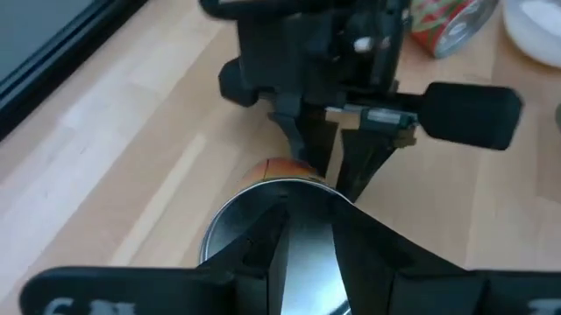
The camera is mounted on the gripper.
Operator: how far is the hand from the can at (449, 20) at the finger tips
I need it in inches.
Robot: 10
